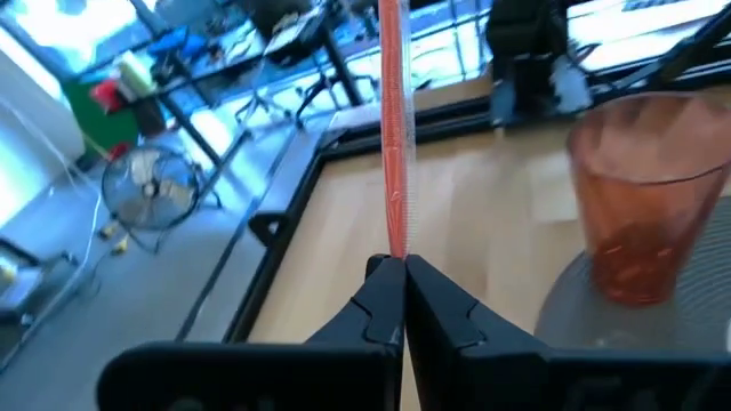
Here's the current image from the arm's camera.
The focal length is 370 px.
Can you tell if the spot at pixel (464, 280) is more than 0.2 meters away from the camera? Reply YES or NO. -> YES
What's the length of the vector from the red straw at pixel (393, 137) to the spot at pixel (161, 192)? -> 2.81 meters or so.
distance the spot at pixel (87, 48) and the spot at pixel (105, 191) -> Roughly 2.05 meters in a straight line.
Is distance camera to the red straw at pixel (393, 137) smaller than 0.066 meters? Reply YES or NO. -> NO
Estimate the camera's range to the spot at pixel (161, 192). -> About 2.53 meters from the camera.
